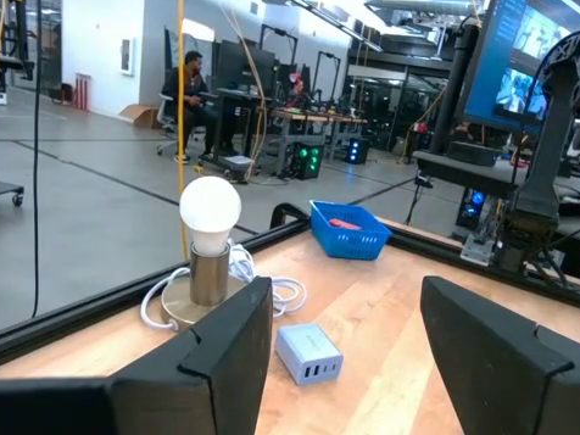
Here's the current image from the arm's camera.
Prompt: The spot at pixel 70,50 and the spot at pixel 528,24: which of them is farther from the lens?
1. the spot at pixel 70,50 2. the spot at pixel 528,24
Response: 1

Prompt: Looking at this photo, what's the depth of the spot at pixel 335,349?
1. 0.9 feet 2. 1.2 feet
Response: 2

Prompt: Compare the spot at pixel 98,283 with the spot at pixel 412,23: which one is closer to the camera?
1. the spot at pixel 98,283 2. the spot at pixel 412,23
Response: 1

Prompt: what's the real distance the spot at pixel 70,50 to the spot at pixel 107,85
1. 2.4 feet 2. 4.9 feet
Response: 1

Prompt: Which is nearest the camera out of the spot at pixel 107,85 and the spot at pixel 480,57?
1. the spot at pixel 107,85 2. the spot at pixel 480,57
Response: 2

